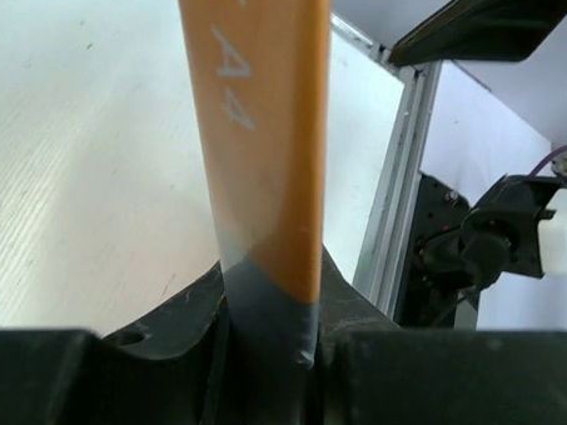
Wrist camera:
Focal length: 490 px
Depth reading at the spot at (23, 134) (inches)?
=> 14.0 in.
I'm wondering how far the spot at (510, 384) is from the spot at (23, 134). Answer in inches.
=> 15.3 in.
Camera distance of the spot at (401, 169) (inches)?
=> 21.2 in.
